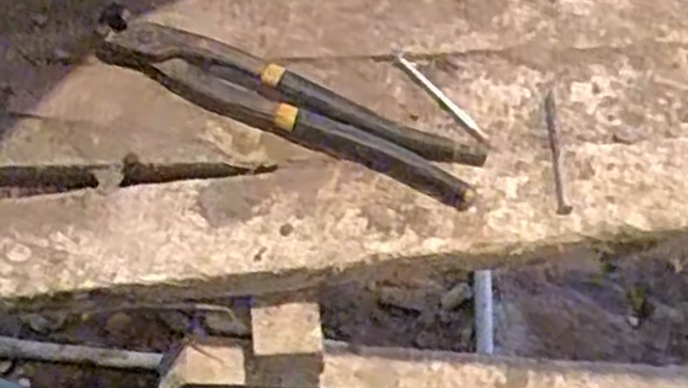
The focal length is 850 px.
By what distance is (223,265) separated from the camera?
0.432m

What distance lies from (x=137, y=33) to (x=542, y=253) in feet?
0.809

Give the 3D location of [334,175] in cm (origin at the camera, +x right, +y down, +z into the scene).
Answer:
(-0.5, -1.0, 45.8)

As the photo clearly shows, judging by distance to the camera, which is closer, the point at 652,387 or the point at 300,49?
the point at 300,49

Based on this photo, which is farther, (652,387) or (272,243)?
(652,387)

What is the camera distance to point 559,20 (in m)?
0.507

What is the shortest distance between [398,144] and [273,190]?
7.0 centimetres

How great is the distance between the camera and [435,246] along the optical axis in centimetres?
44.3

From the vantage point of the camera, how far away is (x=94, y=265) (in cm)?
42.9

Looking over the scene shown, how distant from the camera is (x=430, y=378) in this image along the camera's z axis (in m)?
0.552

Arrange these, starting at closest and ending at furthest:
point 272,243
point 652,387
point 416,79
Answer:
point 272,243 → point 416,79 → point 652,387

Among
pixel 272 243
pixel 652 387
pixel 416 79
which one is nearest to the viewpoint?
pixel 272 243

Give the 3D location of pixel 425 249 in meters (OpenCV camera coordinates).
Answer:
(0.042, 0.029, 0.442)

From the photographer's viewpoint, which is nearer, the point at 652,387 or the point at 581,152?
the point at 581,152

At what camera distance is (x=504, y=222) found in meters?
0.451

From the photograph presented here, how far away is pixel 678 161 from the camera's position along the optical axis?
471mm

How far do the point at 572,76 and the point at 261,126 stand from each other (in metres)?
0.183

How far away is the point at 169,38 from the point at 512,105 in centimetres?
19.5

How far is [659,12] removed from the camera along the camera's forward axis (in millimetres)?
515

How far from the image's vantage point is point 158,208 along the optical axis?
44.5cm

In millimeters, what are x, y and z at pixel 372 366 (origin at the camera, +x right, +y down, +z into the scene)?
(18, 109, 538)

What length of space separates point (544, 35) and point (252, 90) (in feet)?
0.579
